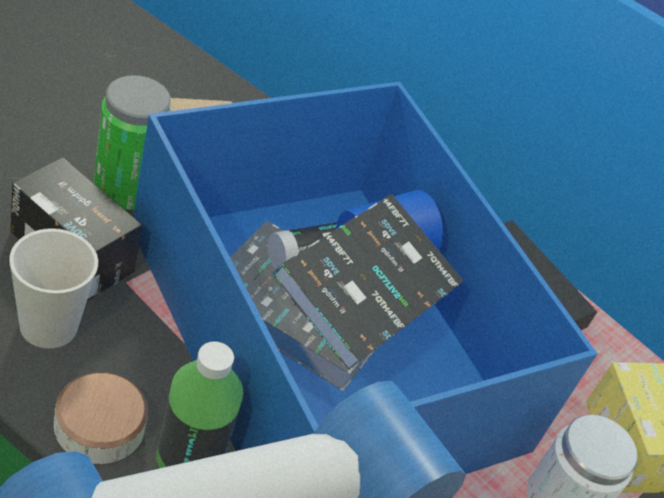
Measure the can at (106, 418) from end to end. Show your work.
Real span ~ 8.3 cm
Opposite edges: (54, 418), (146, 418)
Span in the image = 146 - 54 = 92 px
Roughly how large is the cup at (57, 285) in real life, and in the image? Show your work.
Real span ~ 11.7 cm
Opposite edges: (49, 229), (66, 343)
Span in the image = sqrt((66 - 49)**2 + (343 - 229)**2) = 115 px
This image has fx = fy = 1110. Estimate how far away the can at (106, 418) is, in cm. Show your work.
Distance = focal length * real span / span in the image = 1110 * 8.3 / 92 = 100.1 cm
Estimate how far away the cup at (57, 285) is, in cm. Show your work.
Distance = focal length * real span / span in the image = 1110 * 11.7 / 115 = 112.9 cm
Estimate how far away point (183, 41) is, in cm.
149.7
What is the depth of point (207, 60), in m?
1.481
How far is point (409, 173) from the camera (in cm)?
126.6
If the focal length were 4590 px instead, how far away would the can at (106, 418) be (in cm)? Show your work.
Distance = focal length * real span / span in the image = 4590 * 8.3 / 92 = 414.1 cm
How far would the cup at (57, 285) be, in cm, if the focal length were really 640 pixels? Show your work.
Distance = focal length * real span / span in the image = 640 * 11.7 / 115 = 65.1 cm
